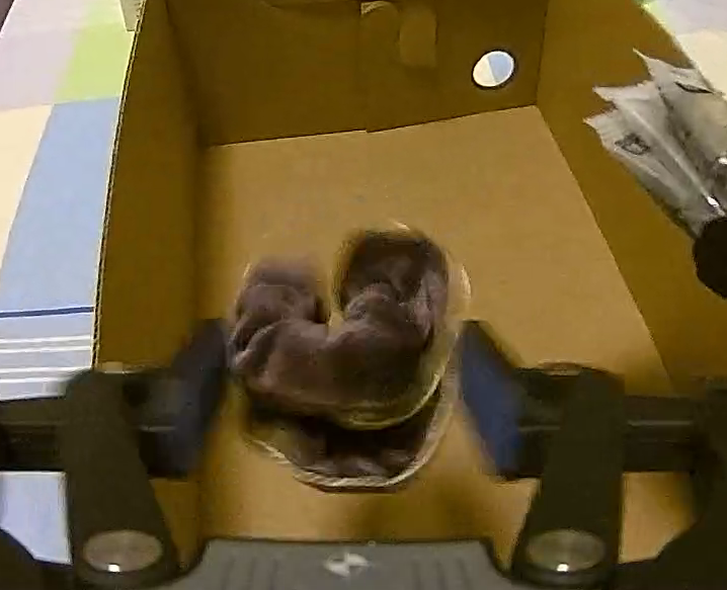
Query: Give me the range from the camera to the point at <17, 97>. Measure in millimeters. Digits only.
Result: 470
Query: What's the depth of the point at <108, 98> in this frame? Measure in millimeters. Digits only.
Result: 464
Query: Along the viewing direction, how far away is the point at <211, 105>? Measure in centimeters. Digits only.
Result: 40.8
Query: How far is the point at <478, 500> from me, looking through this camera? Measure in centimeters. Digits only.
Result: 29.5
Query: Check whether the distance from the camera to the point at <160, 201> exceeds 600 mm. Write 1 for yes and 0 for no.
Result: 0
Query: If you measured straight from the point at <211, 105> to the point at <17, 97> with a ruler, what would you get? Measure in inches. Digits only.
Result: 6.6
